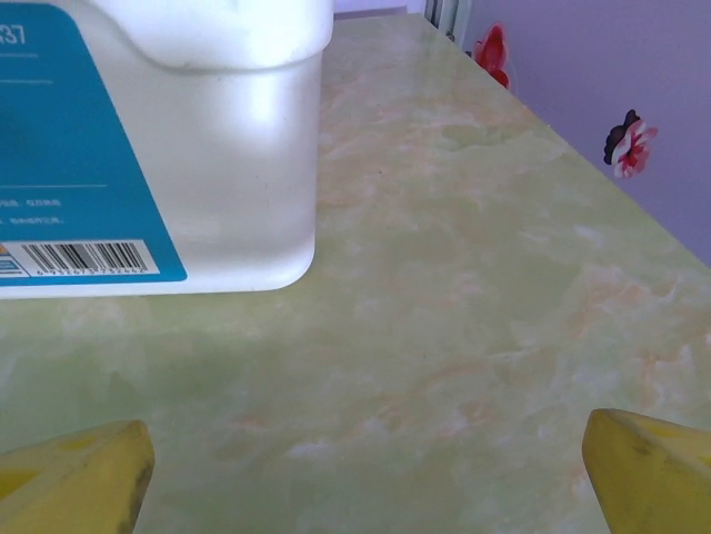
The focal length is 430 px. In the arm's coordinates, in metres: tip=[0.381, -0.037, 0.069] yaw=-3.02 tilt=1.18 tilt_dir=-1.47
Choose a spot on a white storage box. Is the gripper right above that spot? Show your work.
White storage box: pixel (244, 145)
Where the gripper would land: (360, 510)
Error right in the picture: about -0.034 m
Error up in the picture: about 0.075 m
Picture right, in the arm's axes = (cos(yaw), sin(yaw)) = (cos(-3.02), sin(-3.02)) = (-0.993, -0.121)
Picture up, in the arm's axes = (-sin(yaw), cos(yaw)) = (0.121, -0.993)
Move = error right * picture right + error up * picture up = -0.034 * (-0.993, -0.121) + 0.075 * (0.121, -0.993) = (0.043, -0.070) m
Target = tip + move = (0.381, -0.037) + (0.043, -0.070) = (0.424, -0.107) m
Length of the move = sqrt(0.043^2 + (-0.070)^2) = 0.082 m
Lined up (within 0.02 m)? 0.082 >= 0.02, so no
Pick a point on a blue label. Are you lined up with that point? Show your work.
Blue label: pixel (78, 167)
Where the gripper would land: (360, 510)
Error right in the picture: about -0.083 m
Error up in the picture: about 0.071 m
Picture right, in the arm's axes = (cos(yaw), sin(yaw)) = (cos(-3.02), sin(-3.02)) = (-0.993, -0.121)
Picture up, in the arm's axes = (-sin(yaw), cos(yaw)) = (0.121, -0.993)
Move = error right * picture right + error up * picture up = -0.083 * (-0.993, -0.121) + 0.071 * (0.121, -0.993) = (0.091, -0.060) m
Target = tip + move = (0.381, -0.037) + (0.091, -0.060) = (0.472, -0.097) m
Length of the move = sqrt(0.091^2 + (-0.060)^2) = 0.109 m
Lined up (within 0.02 m)? 0.109 >= 0.02, so no
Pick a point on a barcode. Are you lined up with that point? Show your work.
Barcode: pixel (87, 258)
Where the gripper would land: (360, 510)
Error right in the picture: about -0.100 m
Error up in the picture: about 0.074 m
Picture right, in the arm's axes = (cos(yaw), sin(yaw)) = (cos(-3.02), sin(-3.02)) = (-0.993, -0.121)
Picture up, in the arm's axes = (-sin(yaw), cos(yaw)) = (0.121, -0.993)
Move = error right * picture right + error up * picture up = -0.100 * (-0.993, -0.121) + 0.074 * (0.121, -0.993) = (0.108, -0.061) m
Target = tip + move = (0.381, -0.037) + (0.108, -0.061) = (0.489, -0.098) m
Length of the move = sqrt(0.108^2 + (-0.061)^2) = 0.124 m
Lined up (within 0.02 m)? 0.124 >= 0.02, so no
